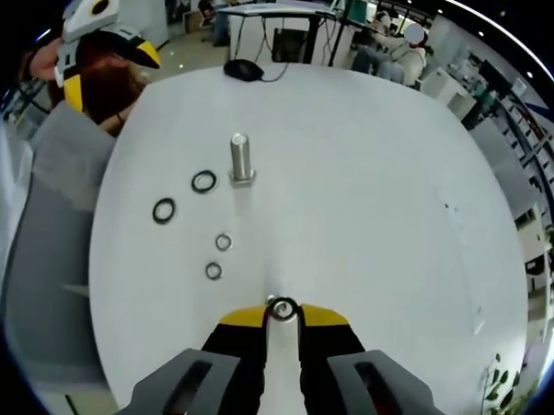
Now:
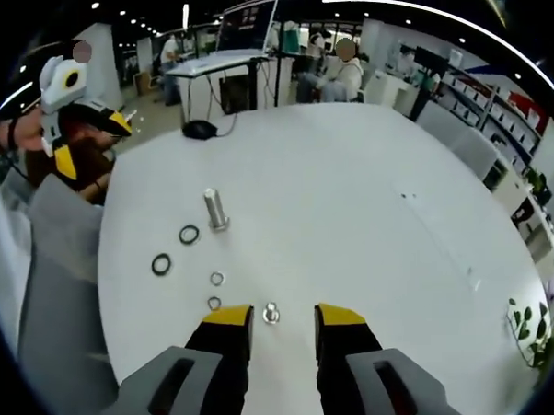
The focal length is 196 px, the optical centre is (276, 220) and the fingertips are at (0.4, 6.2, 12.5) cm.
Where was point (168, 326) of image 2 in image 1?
[157, 284]
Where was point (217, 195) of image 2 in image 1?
[247, 144]
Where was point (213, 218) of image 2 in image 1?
[236, 169]
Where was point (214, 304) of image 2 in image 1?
[213, 272]
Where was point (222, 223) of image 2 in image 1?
[245, 176]
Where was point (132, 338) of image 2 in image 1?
[117, 288]
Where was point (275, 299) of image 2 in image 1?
[286, 282]
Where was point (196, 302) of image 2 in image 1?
[193, 263]
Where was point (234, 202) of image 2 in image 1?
[263, 155]
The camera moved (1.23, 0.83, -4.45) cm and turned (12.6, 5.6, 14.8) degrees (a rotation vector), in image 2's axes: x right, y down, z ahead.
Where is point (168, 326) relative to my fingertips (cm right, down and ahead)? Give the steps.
Same point in image 1: (157, 284)
Lens distortion: too large to triangulate
Depth ≈ 19.0 cm
Right of the camera ≈ -13.4 cm
Down from the camera ≈ 13.2 cm
Offset = (right, down, depth) - fingertips = (-13.4, 13.2, 19.0) - (0.4, 6.2, 12.5) = (-13.8, 7.0, 6.5) cm
Between the fingers? no
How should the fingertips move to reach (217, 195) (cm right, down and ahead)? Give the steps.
Same point in image 1: (247, 144)
Lens distortion: small
Without the rotation = (247, 144) rotated by (-12.6, -5.6, -14.8) degrees = (217, 201)
Parallax in y = 201 - 195 = 6 px, too small to triangulate
Depth ≈ 23.8 cm
Right of the camera ≈ -7.5 cm
Down from the camera ≈ -3.2 cm
Offset = (right, down, depth) - fingertips = (-7.5, -3.2, 23.8) - (0.4, 6.2, 12.5) = (-7.9, -9.4, 11.3) cm
Between the fingers? no
